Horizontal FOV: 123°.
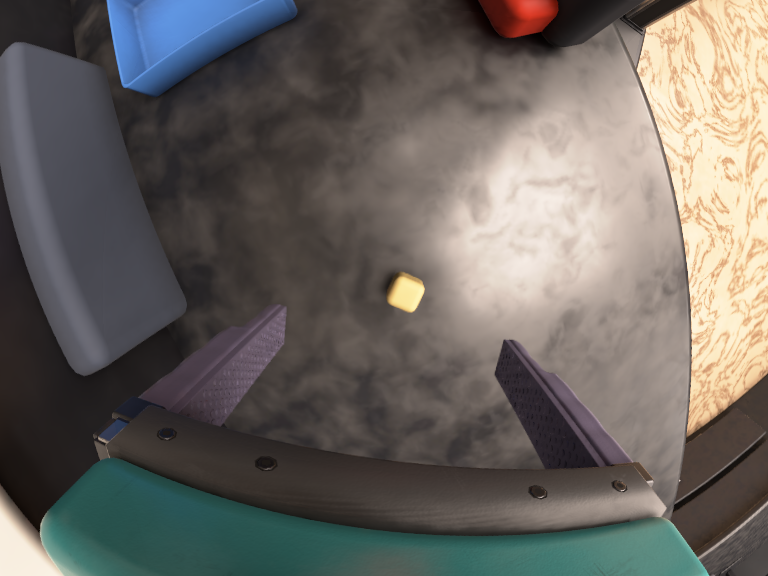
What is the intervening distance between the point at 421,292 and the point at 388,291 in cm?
2.7

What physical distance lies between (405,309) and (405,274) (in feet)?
0.094

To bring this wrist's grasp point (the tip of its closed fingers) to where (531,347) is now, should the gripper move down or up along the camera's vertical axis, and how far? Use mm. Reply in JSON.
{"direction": "down", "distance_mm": 25}

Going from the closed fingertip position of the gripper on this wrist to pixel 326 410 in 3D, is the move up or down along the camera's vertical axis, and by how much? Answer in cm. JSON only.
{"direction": "down", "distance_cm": 9.0}

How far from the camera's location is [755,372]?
1355 millimetres

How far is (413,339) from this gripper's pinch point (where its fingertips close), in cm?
11.4

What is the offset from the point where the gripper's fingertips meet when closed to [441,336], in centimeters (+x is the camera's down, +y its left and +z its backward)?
(1.2, -4.6, -11.0)

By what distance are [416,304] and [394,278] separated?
0.027 meters

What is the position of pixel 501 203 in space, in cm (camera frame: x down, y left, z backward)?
(-7.1, -9.9, -28.5)

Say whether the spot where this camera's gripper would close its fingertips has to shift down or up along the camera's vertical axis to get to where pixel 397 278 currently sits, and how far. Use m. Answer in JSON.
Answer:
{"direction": "up", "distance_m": 0.039}

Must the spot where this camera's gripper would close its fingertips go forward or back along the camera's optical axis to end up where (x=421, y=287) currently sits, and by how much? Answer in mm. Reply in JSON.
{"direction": "forward", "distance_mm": 74}

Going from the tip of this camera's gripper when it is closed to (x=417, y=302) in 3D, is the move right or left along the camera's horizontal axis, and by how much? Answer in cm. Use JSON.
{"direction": "right", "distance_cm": 2.1}

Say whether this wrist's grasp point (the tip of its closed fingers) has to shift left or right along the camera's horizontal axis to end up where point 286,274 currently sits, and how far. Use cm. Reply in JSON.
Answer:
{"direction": "left", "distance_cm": 9.1}

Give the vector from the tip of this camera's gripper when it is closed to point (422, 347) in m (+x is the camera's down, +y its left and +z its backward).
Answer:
(0.022, -0.029, -0.113)

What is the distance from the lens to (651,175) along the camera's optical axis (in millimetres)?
270

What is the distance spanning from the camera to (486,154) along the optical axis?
0.274 meters

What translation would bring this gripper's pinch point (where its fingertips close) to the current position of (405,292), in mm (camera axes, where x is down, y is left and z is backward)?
(-28, -11, -74)

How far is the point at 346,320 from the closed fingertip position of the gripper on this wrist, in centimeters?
11.5

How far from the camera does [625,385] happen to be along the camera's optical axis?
328mm

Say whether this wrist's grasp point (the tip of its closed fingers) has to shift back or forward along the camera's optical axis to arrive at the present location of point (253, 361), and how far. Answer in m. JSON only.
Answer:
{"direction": "back", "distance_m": 0.051}
